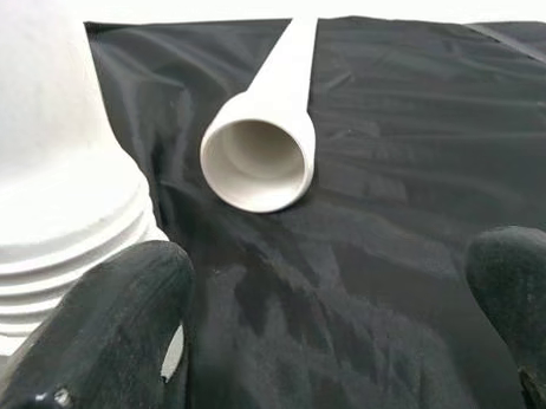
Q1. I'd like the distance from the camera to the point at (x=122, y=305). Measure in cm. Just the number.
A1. 7.2

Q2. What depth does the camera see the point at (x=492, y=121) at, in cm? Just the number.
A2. 29.1

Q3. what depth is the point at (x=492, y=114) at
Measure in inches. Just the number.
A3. 11.8

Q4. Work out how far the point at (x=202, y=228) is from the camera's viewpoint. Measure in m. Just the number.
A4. 0.200

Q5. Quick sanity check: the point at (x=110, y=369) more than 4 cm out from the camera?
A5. Yes.

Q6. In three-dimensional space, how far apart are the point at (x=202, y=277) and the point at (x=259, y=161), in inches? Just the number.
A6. 2.7

